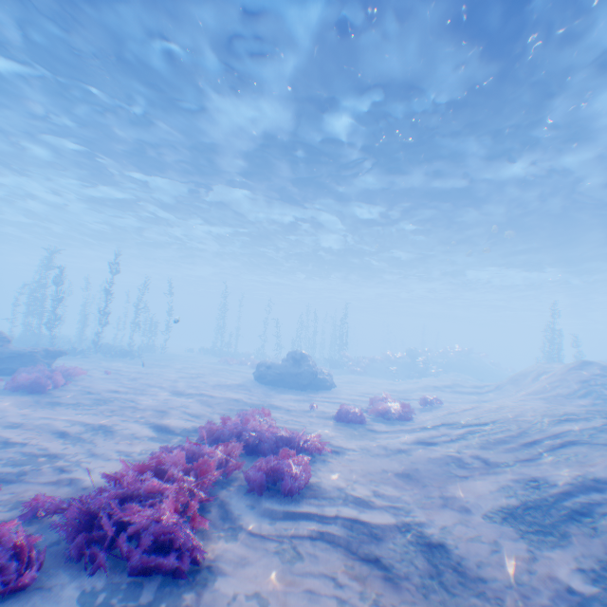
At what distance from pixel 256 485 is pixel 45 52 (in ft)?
56.2

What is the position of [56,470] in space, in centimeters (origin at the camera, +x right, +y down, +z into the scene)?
(-434, 294, 533)

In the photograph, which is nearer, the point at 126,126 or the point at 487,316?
the point at 126,126

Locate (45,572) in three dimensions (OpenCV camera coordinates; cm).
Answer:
(-274, 285, 321)

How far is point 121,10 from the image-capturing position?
32.5 feet

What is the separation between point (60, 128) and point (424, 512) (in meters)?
23.0

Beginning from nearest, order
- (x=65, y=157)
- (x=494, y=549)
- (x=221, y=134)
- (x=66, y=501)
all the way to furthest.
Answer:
(x=66, y=501)
(x=494, y=549)
(x=221, y=134)
(x=65, y=157)

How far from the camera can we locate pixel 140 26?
10.3 metres

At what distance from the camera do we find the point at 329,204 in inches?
861

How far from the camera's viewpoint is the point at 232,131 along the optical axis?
15164 millimetres

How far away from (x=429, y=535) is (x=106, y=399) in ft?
34.6

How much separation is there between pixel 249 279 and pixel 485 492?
50750 mm

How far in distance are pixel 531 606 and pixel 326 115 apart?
50.8 ft

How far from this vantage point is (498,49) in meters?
9.81

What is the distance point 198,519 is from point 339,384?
18.3 m

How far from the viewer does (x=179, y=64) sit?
11648mm

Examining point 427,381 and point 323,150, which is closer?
point 323,150

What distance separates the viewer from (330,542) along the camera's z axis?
4.20 metres

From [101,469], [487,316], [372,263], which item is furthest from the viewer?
[487,316]

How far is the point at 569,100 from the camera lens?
11.3 meters

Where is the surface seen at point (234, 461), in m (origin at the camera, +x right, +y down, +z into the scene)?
(-1.36, 3.13, 6.02)

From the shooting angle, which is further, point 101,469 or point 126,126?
point 126,126

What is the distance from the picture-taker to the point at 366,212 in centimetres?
2258
